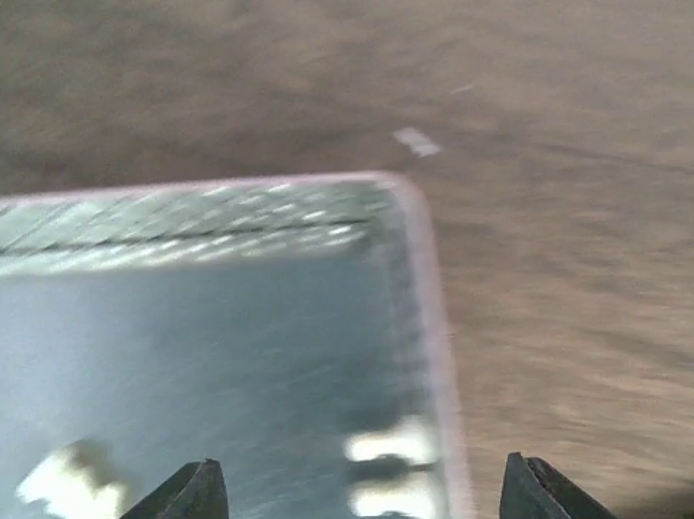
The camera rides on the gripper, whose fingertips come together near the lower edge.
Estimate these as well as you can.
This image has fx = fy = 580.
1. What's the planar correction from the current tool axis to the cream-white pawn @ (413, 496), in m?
Right 0.015 m and down 0.061 m.
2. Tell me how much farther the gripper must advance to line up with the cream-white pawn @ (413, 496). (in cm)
6.0 cm.
